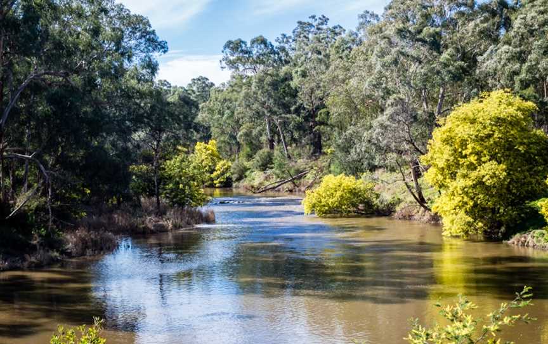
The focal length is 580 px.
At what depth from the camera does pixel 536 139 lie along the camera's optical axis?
25.9 m

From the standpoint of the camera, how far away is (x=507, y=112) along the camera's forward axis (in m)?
25.3

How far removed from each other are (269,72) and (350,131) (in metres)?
31.9

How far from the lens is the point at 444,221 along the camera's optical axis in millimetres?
26594

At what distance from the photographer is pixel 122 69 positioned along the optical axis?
3206 centimetres

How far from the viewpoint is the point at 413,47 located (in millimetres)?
38500

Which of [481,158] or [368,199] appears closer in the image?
[481,158]

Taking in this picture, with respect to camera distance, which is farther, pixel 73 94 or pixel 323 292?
pixel 73 94

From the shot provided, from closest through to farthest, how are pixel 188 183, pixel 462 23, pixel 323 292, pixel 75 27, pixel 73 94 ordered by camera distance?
pixel 323 292 < pixel 73 94 < pixel 75 27 < pixel 188 183 < pixel 462 23

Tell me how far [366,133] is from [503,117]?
443 inches

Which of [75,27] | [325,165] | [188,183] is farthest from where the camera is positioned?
[325,165]

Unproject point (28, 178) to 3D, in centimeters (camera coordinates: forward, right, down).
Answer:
(2933, -1238, 34)

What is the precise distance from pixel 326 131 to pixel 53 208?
43.2 m

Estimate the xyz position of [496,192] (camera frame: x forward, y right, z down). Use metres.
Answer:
(25.16, 9.66, 0.89)

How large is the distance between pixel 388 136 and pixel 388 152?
2492mm

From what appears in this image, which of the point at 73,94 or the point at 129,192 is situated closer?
the point at 73,94

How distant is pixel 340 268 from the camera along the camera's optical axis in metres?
21.9

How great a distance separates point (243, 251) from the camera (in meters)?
26.1

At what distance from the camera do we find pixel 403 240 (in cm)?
2844

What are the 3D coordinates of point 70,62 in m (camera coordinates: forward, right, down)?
(27.17, -9.51, -5.12)

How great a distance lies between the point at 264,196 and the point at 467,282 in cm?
3994

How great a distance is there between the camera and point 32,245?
23.9 m

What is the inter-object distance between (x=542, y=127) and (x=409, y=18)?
13.3 metres
